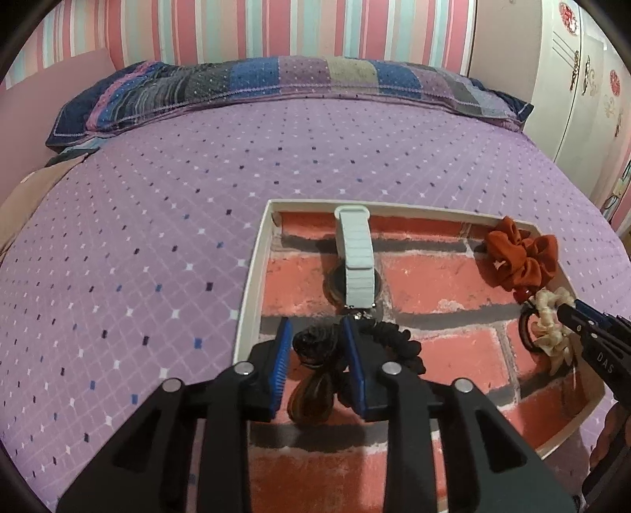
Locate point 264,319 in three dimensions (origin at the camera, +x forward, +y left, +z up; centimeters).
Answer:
(17.1, 3.8, -4.4)

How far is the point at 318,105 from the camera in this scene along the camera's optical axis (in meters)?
0.583

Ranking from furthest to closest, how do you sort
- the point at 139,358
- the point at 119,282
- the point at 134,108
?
the point at 134,108, the point at 119,282, the point at 139,358

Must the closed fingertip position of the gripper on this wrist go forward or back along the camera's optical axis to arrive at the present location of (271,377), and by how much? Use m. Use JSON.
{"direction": "back", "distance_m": 0.059}

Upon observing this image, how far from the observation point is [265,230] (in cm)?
19.5

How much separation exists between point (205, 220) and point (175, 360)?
0.156 metres

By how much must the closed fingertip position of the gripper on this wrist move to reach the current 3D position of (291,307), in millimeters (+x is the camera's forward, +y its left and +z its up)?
(48, 18, -1)

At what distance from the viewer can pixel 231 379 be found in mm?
67

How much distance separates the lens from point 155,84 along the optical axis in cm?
62.1

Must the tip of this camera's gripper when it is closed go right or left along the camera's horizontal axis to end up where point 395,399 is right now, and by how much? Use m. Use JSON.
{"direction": "right", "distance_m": 0.023}

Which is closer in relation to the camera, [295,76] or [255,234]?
[255,234]

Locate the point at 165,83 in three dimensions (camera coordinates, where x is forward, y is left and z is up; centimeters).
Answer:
(60.6, 57.0, 66.9)

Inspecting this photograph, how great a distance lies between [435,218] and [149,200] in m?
0.367

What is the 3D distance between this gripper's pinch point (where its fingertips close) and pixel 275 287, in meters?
0.068

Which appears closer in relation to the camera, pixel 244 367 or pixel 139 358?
pixel 244 367

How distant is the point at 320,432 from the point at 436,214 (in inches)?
8.45

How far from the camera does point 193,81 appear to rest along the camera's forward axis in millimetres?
595

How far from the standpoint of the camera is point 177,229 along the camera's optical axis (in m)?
0.239

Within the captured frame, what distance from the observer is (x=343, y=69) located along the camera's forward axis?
0.623 meters

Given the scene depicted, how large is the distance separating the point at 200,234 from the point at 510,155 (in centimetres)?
75.7

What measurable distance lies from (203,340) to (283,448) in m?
0.096

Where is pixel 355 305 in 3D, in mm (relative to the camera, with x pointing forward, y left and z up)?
(166, -27, -32)

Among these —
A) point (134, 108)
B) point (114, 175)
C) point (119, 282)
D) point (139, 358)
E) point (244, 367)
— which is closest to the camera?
point (244, 367)

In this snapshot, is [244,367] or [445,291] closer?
[244,367]

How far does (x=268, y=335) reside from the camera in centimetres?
16.3

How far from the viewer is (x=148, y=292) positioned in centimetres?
18.4

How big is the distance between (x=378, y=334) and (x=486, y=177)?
392mm
